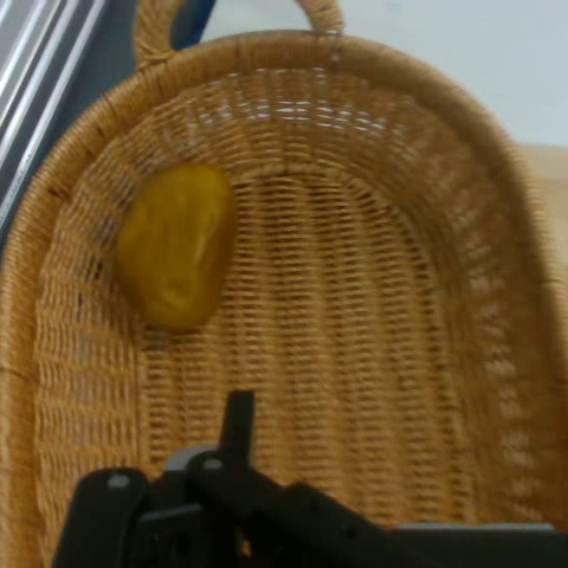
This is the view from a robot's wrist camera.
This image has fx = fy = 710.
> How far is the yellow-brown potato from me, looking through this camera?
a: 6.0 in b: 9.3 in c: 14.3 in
c
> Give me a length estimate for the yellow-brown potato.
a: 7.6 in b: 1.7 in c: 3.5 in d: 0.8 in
c
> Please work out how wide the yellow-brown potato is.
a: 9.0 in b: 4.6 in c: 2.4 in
c
